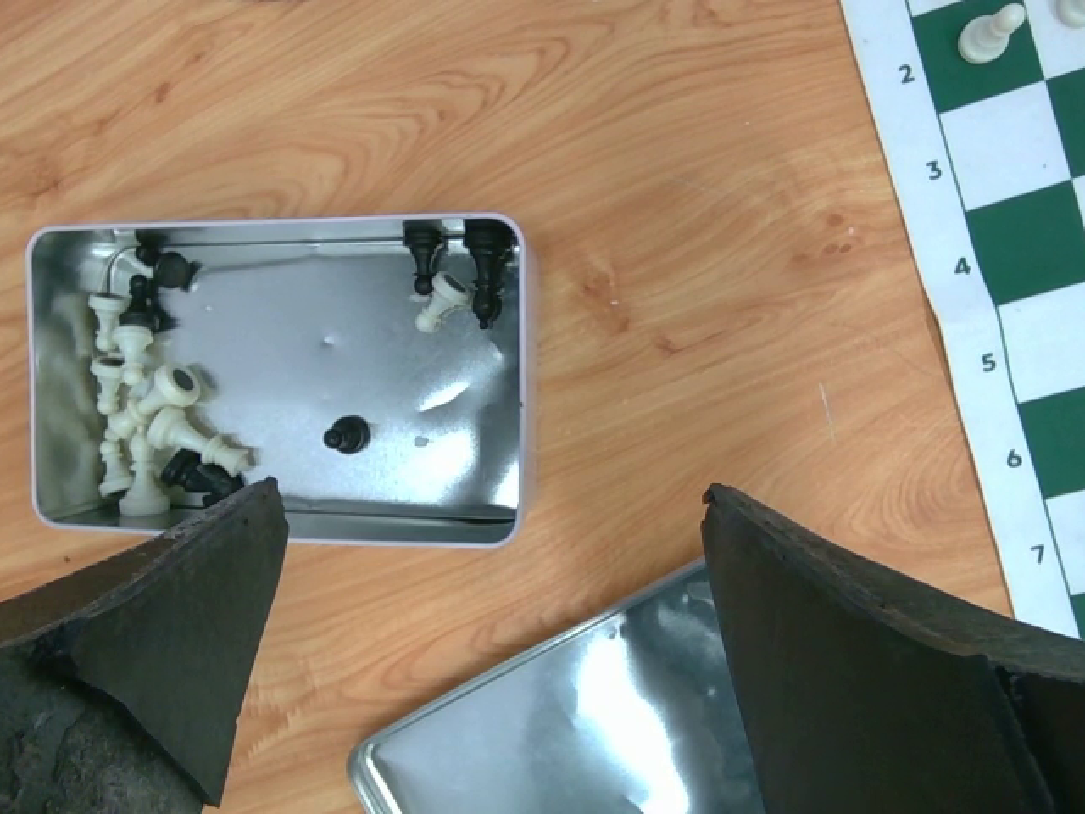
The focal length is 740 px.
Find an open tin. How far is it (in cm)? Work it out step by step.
Position in the image: (278, 324)
Endpoints: (31, 389), (528, 378)
Size in the image = √((528 − 31)² + (389 − 378)²) = 497 px
Physical size ≈ 19.9 cm
Depth = focal length × physical size / size in the image = 740 × 19.9 / 497 = 29.6 cm
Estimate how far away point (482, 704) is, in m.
0.31
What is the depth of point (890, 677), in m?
0.08
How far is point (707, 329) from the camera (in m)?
0.28
